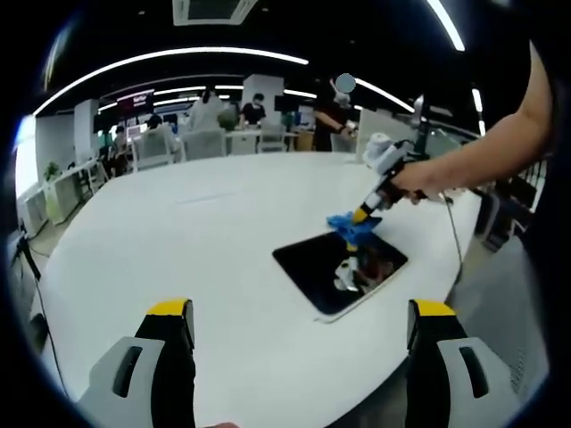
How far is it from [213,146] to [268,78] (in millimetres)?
5076

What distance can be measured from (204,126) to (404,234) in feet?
7.969

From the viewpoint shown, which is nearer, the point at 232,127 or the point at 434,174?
the point at 434,174

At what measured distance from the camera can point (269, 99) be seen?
5317 millimetres

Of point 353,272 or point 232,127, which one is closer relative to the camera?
point 353,272

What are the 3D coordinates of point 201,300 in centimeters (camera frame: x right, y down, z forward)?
(-13.3, 11.6, 22.5)

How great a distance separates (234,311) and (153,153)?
2.118 m

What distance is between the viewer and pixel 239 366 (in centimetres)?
15.1

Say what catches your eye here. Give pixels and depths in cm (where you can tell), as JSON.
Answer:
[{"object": "white table", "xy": [205, 241], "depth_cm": 34.4}, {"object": "dark rectangular mirror", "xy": [331, 268]}, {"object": "blue cleaning cloth", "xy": [349, 226], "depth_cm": 39.9}, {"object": "cable", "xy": [457, 241]}]

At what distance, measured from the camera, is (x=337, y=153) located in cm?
148.8

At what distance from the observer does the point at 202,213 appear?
17.35 inches

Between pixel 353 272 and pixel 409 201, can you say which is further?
pixel 409 201

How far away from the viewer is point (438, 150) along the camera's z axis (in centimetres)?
498.0

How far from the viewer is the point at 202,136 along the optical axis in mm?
1500

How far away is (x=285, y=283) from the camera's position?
27.4cm

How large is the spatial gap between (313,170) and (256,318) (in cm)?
77.4

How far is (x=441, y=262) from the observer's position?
0.327 metres

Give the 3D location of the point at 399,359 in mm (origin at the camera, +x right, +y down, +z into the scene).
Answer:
(129, 177, 158)
